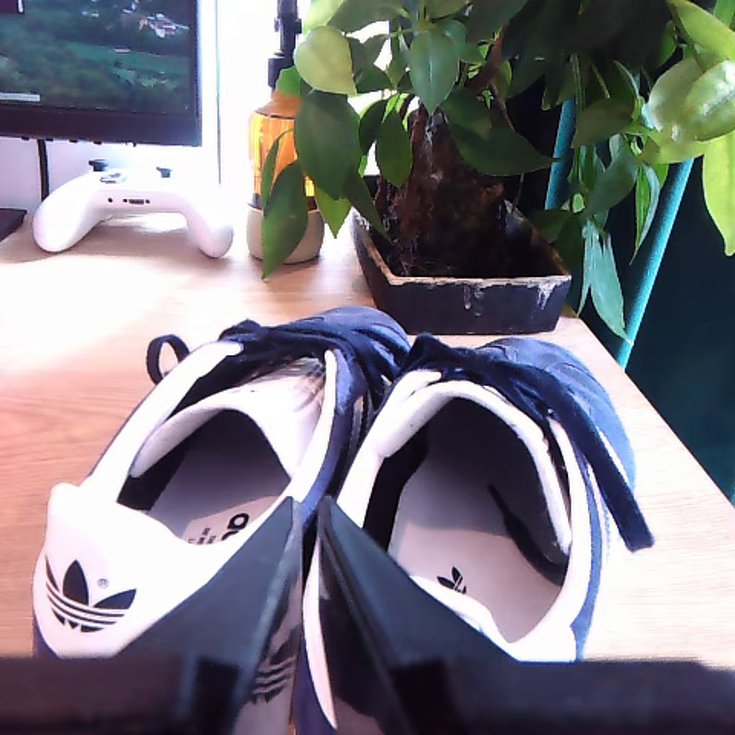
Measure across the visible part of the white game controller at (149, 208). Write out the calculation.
Physical span: about 14.6 cm
Opposite edges: (40, 205), (226, 211)
Span in pixels = sqrt((226 - 40)^2 + (211 - 205)^2) = 186 px
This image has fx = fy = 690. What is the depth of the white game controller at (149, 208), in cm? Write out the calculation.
Depth = focal length * physical span / span in pixels = 690 * 14.6 / 186 = 54.2 cm
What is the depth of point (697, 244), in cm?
57.8
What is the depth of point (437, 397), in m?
0.23
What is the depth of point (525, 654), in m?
0.17
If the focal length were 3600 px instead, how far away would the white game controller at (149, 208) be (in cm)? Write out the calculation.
Depth = focal length * physical span / span in pixels = 3600 * 14.6 / 186 = 282.6 cm
